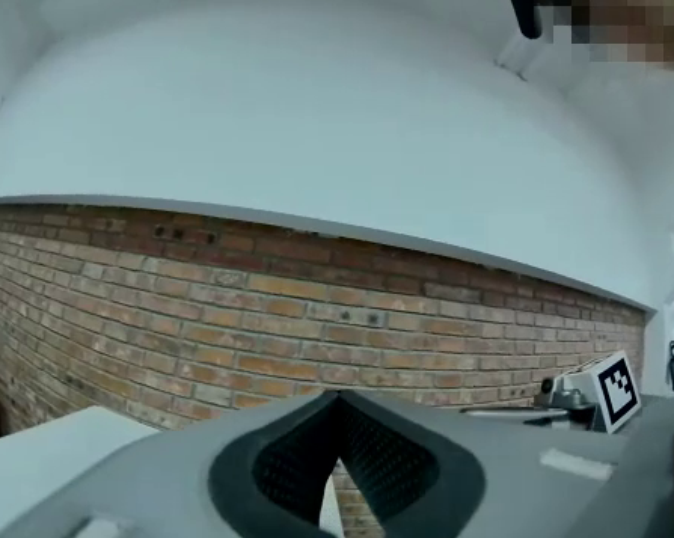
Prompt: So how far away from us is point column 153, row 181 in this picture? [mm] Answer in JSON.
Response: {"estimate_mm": 526}

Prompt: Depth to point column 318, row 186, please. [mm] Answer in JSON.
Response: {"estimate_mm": 587}

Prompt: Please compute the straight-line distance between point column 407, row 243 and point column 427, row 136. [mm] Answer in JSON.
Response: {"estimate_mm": 394}

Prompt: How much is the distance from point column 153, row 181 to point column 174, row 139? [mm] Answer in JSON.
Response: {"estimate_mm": 159}

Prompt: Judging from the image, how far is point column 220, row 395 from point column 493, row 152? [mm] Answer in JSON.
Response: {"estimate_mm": 1259}

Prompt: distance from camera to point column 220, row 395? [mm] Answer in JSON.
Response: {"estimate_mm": 550}

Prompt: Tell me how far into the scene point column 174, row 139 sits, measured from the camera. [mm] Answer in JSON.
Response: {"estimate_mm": 565}

